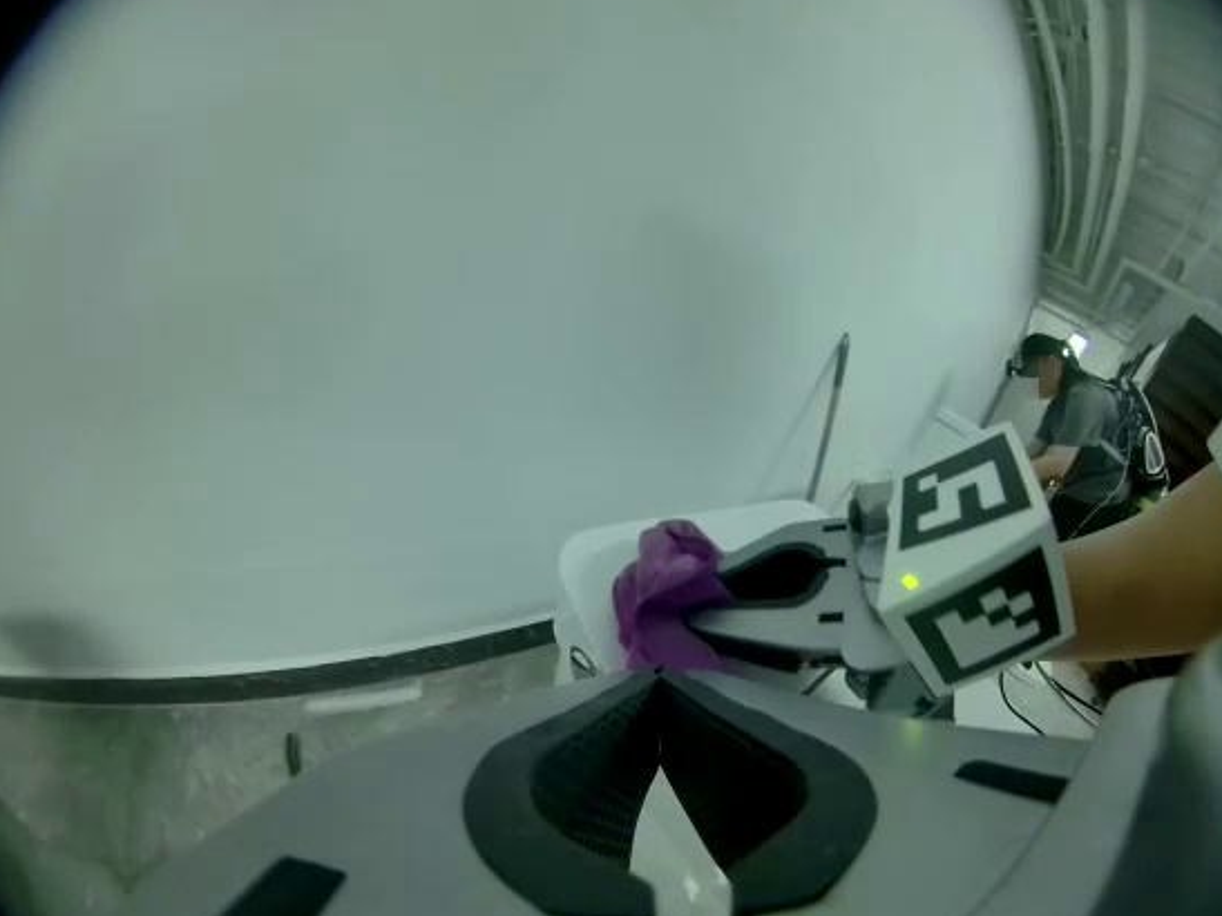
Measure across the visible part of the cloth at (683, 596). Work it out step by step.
Physical size ≈ 7.5 cm
Endpoints: (613, 596), (729, 596)
Size in the image = 729 − 613 = 116 px
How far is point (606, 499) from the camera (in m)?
0.668
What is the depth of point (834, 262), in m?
0.565
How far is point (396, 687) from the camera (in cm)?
50.5
